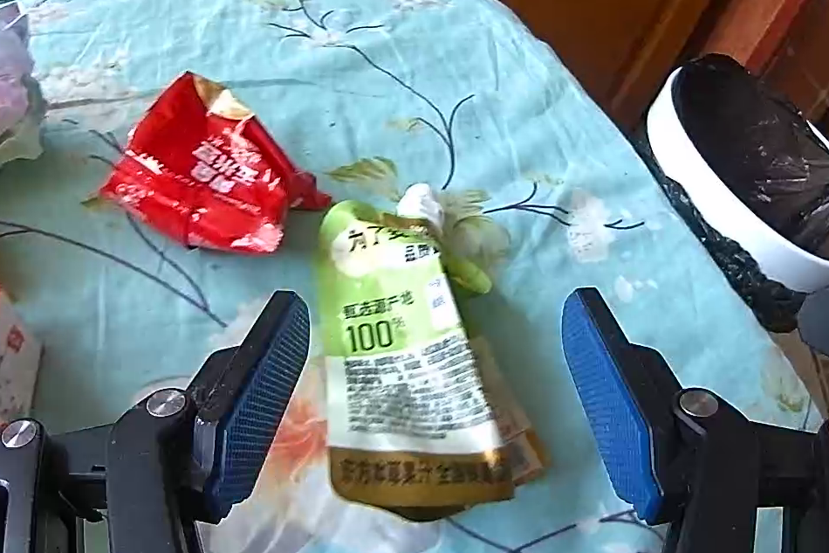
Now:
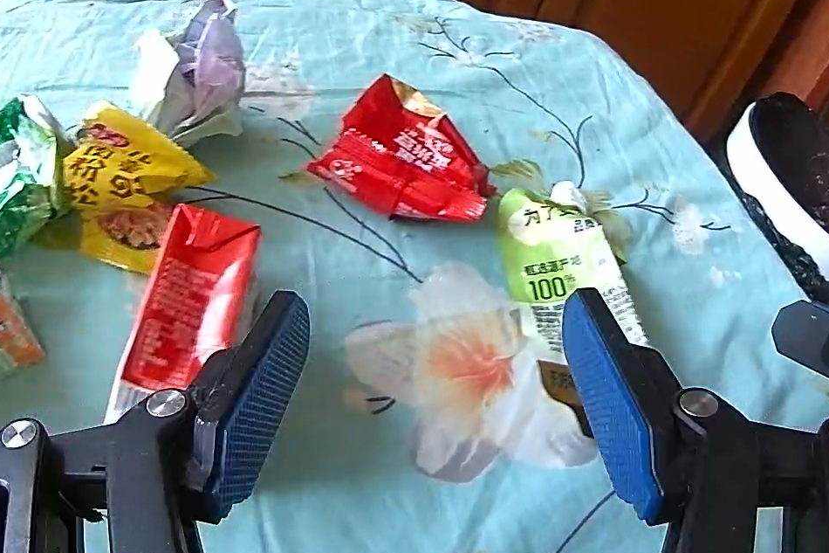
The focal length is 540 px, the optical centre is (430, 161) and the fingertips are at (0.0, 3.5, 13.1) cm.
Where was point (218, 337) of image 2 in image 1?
out of view
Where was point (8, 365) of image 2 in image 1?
out of view
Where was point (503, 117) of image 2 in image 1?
[358, 105]
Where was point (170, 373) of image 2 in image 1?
out of view
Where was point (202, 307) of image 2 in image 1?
out of view
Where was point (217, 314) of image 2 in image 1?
out of view
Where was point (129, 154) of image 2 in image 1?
out of view
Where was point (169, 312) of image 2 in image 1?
out of view
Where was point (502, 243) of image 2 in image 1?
[321, 274]
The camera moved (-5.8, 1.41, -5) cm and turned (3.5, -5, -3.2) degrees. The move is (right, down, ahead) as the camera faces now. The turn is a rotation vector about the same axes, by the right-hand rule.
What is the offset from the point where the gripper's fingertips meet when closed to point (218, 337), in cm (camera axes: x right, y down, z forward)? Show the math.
Match in image 1: out of view, so can't triangulate
Depth by eye ≈ 14.3 cm
Right of the camera ≈ -6.2 cm
Down from the camera ≈ 5.1 cm
Offset = (right, down, depth) - fingertips = (-6.2, 5.1, 14.3) - (0.0, 3.5, 13.1) = (-6.2, 1.6, 1.2) cm
If I closed now, would that point be between the fingertips? no
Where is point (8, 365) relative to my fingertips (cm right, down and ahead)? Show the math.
Match in image 1: out of view, so can't triangulate
Depth by eye ≈ 13.9 cm
Right of the camera ≈ -15.2 cm
Down from the camera ≈ 7.3 cm
Offset = (right, down, depth) - fingertips = (-15.2, 7.3, 13.9) - (0.0, 3.5, 13.1) = (-15.2, 3.8, 0.8) cm
If I closed now, would that point be between the fingertips? no
